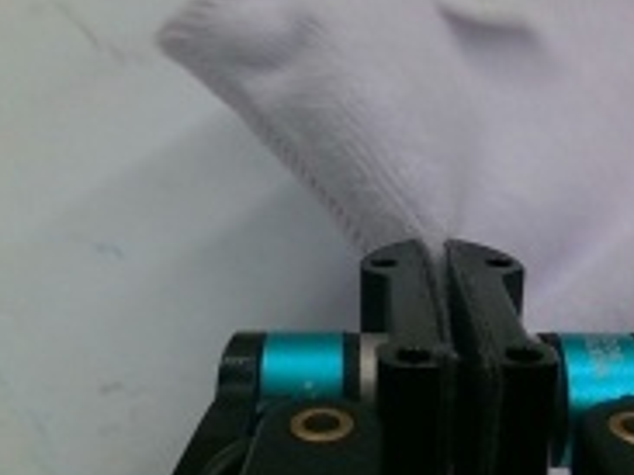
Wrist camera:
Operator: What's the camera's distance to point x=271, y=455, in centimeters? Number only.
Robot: 6.7
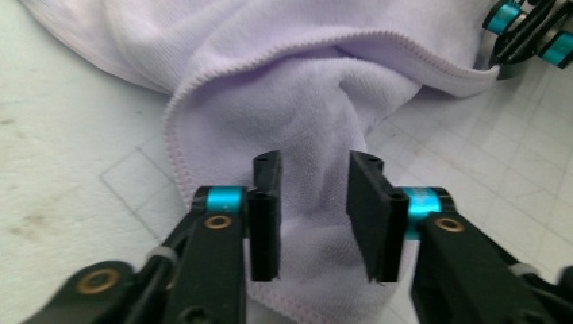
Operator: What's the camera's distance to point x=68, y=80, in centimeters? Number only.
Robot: 14.9
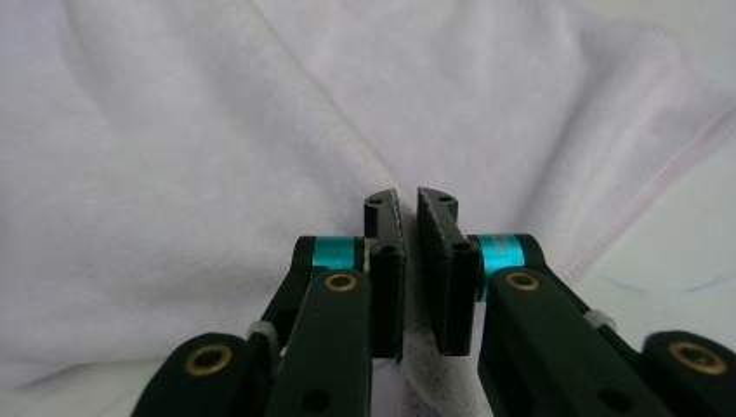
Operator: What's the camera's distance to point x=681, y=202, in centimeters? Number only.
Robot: 14.2
